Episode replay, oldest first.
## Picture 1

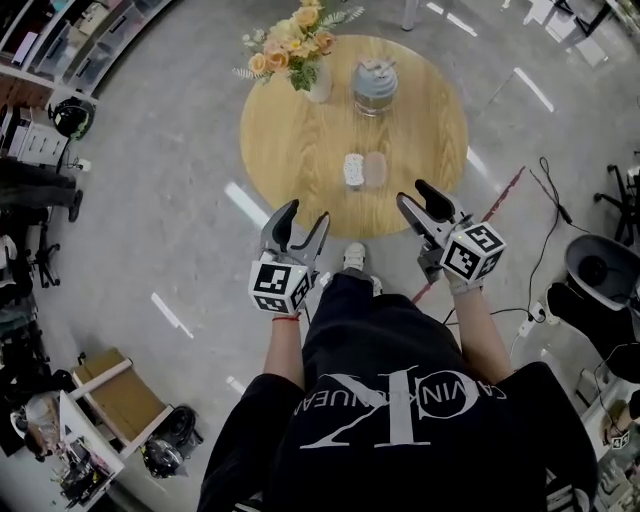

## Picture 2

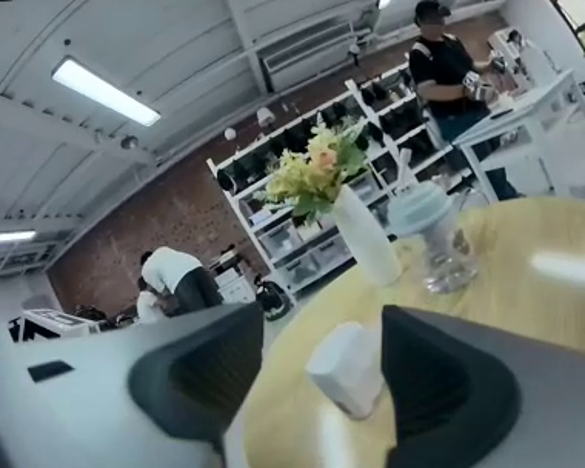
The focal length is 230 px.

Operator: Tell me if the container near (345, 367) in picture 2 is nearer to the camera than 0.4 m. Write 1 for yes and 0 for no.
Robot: 1
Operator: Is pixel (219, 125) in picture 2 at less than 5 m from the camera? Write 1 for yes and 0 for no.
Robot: 1
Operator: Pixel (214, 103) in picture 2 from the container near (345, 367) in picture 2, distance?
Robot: 3.62 m
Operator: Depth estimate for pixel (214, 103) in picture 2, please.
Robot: 2.98 m
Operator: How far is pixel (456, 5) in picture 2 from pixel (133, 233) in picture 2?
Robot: 7.15 m
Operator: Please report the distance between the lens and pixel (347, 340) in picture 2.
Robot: 0.22 m
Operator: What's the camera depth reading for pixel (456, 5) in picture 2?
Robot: 2.33 m
